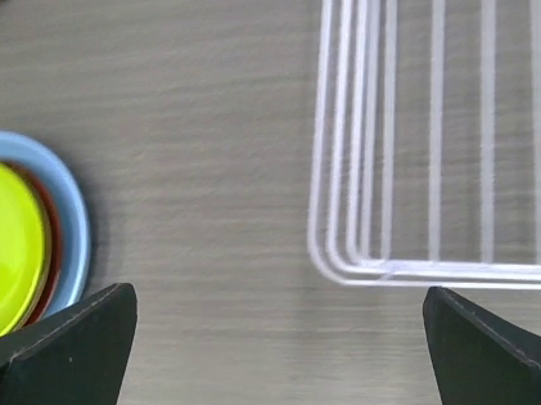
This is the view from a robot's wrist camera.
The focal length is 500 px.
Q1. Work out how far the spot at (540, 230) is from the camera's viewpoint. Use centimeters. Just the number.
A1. 30

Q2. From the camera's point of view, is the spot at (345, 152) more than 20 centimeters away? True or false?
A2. True.

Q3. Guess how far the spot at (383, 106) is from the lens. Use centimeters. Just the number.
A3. 35

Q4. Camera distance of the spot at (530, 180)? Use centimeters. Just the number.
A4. 31

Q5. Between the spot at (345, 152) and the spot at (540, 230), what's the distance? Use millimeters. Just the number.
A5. 134

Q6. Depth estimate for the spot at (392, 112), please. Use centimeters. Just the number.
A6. 35

